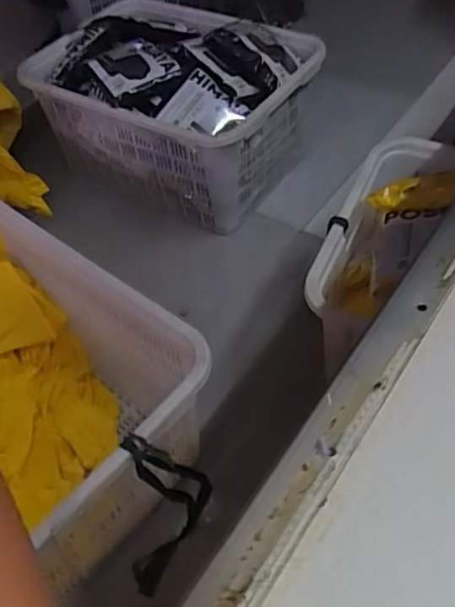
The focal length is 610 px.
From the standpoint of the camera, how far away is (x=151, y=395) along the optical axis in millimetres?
1454

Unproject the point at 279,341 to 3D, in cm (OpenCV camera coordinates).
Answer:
(14.5, 10.5, 170.9)

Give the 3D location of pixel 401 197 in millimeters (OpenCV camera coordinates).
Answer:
(379, -232, 1338)

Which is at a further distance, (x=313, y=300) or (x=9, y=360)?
(x=9, y=360)

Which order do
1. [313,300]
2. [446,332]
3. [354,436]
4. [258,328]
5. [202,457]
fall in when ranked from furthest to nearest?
[258,328], [202,457], [313,300], [446,332], [354,436]

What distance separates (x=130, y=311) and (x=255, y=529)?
80.3 cm

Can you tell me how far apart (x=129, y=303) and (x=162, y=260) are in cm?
82.6

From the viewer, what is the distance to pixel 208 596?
18.16 inches

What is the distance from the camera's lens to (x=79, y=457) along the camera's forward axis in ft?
4.645

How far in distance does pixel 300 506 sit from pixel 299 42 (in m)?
1.597

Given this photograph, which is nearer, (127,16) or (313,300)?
(313,300)

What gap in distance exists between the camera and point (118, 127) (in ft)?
5.552

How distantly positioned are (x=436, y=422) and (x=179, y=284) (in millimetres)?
1551

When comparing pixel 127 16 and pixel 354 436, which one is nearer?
pixel 354 436

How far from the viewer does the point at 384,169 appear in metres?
1.573

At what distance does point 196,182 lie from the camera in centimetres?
173.7

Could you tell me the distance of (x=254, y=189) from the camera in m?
1.890

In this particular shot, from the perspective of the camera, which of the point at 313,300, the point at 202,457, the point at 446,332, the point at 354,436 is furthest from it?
the point at 202,457

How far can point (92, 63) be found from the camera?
161.1cm

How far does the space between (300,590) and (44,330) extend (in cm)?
122.0

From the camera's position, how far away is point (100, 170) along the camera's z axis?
1.936 meters

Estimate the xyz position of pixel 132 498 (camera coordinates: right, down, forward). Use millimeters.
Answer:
(-190, 386, 1222)

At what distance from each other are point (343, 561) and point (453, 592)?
0.080m
